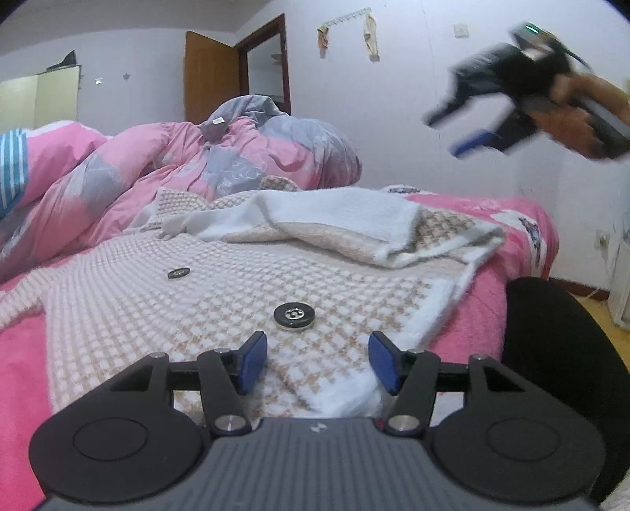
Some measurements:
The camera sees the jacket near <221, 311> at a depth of 0.212m.
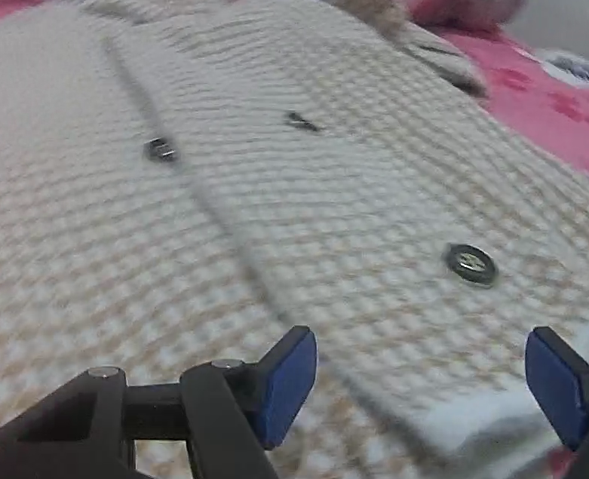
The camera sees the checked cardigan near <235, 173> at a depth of 0.316m.
